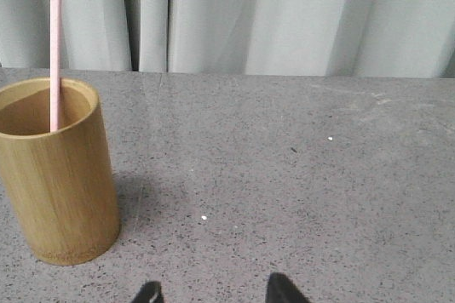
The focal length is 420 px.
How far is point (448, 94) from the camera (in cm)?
59.6
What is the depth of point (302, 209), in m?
0.41
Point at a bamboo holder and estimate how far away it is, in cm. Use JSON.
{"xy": [56, 178], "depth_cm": 28.4}
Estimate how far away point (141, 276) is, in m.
0.34
